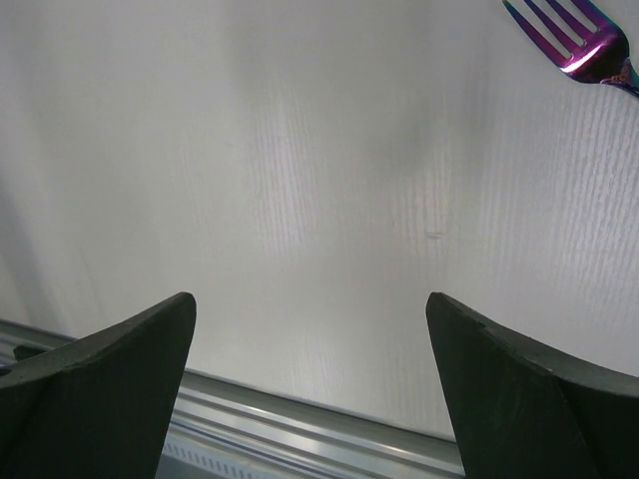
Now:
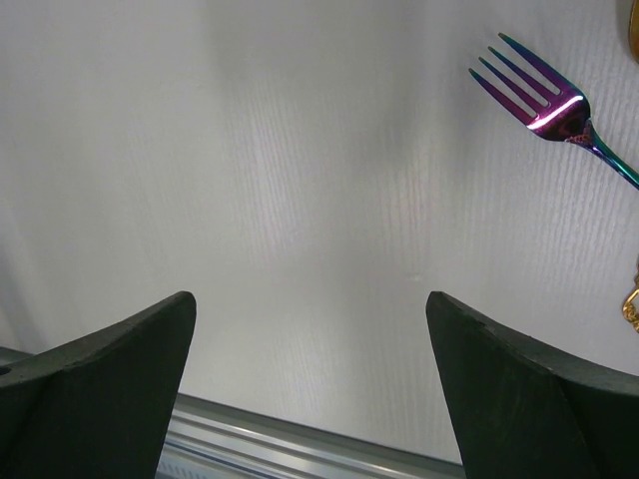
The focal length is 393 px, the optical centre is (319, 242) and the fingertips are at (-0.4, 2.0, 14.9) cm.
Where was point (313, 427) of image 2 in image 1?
[325, 406]
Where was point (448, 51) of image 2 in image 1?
out of view
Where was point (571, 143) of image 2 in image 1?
[607, 84]
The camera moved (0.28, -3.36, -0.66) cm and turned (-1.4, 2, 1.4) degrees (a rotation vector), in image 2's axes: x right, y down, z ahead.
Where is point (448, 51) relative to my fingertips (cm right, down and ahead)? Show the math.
Match in image 1: out of view, so can't triangulate
Depth by eye: about 19.9 cm
Right of the camera = (x - centre x) * depth / focal length = (448 - 319) * 19.9 / 393 = 6.5 cm
Down from the camera = (y - centre y) * depth / focal length = (51 - 242) * 19.9 / 393 = -9.7 cm
From the fingertips = (right, down, depth) - fingertips = (6.5, -9.7, 19.9) - (-0.4, 2.0, 14.9) = (6.9, -11.7, 5.0) cm
Would closing now pinch that exact spot? no
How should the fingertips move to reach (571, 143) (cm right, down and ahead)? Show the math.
Match in image 1: (607, 84)
Lens distortion: small
Corrected for the turn = (607, 84) rotated by (1.4, -2, -1.4) degrees = (585, 70)
Disparity in y = 70 - 143 = -73 px
Pixels from centre = 70 - 242 = -172 px
Depth = (focal length * move down - pixels from centre * move ahead) / disparity = (393 * (-3.36) - (-172) * (-0.66)) / (-73) = (-1320.48 - 113.52) / (-73) = -1434 / (-73) = 19.6 cm
Right of the camera: about 12.8 cm
Down from the camera: about -5.1 cm
From the fingertips = (right, down, depth) - fingertips = (12.8, -5.1, 19.6) - (-0.4, 2.0, 14.9) = (13.2, -7.1, 4.7) cm
Would closing now pinch that exact spot? no
